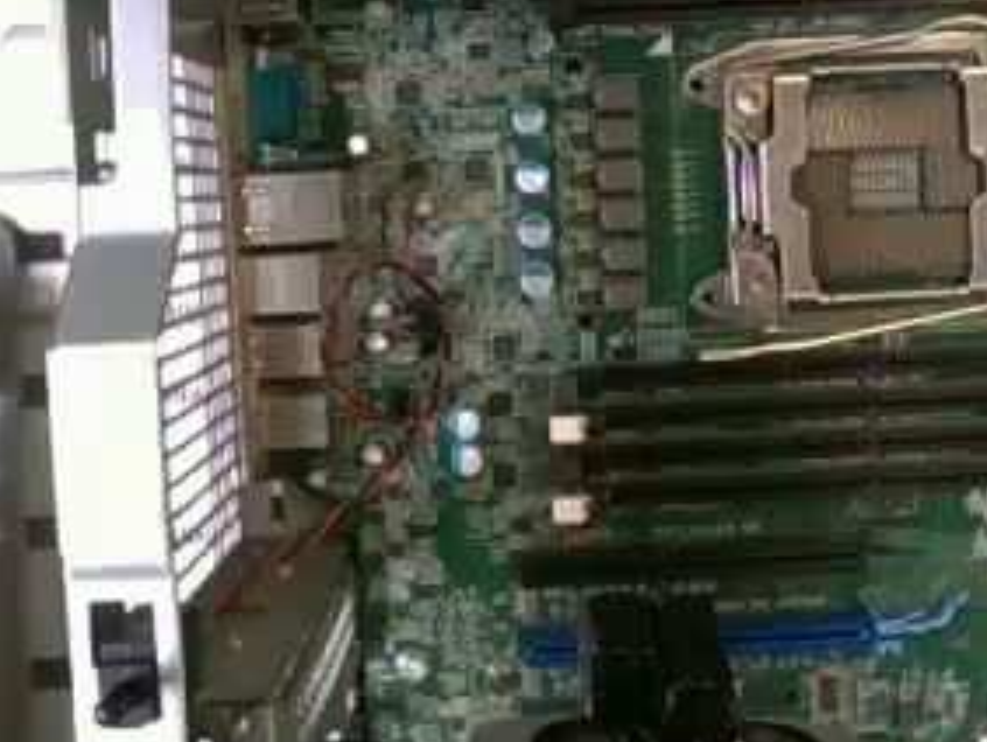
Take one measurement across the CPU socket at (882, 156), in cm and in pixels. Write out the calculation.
True span ≈ 7.0 cm
Edges: (878, 35), (888, 308)
Span in the image = √((888 − 878)² + (308 − 35)²) = 273 px
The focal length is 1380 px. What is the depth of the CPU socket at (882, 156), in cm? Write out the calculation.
Distance = focal length × true span / span in the image = 1380 × 7.0 / 273 = 35.4 cm
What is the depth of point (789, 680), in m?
0.361
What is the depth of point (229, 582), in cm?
30.0
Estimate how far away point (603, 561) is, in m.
0.355
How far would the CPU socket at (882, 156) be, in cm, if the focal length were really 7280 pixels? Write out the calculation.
Distance = focal length × true span / span in the image = 7280 × 7.0 / 273 = 186.7 cm
